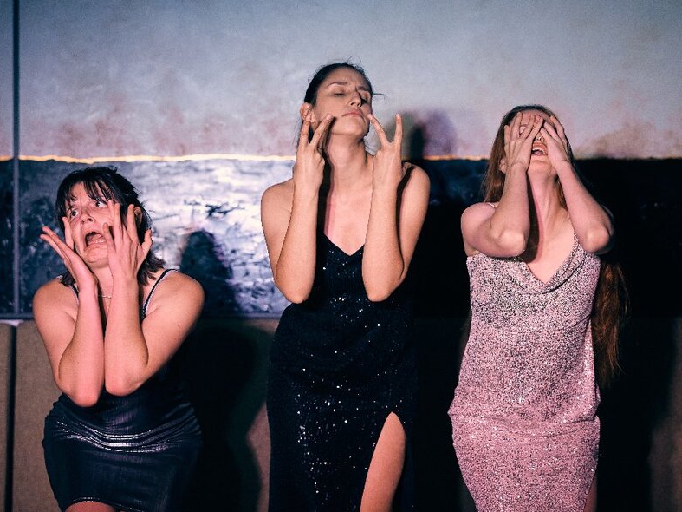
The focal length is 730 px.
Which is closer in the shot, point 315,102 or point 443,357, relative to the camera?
point 315,102

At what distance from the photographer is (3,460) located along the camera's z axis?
2.61 meters

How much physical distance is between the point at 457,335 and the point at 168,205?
125 centimetres

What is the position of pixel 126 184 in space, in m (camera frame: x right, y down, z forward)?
(-0.65, -0.22, 2.18)

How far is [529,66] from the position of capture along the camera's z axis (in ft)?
9.64

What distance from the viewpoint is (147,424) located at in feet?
6.62

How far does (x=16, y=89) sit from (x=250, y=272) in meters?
1.21

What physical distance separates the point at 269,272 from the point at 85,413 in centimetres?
110

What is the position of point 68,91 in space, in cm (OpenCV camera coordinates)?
(-111, -67, 295)

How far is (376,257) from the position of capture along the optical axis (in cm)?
190

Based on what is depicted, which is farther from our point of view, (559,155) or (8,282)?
(8,282)

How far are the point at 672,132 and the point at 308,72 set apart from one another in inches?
58.5

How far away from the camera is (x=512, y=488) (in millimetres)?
1757

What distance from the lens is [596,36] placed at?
2960mm

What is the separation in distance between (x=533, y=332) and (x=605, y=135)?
4.83 ft

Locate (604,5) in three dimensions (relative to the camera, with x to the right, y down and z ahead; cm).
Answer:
(107, -101, 297)

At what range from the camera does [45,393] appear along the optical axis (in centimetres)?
265

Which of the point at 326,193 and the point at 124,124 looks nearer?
the point at 326,193

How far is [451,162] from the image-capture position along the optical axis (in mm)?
2938

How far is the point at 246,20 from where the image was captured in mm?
2963

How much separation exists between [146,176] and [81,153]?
0.28 metres
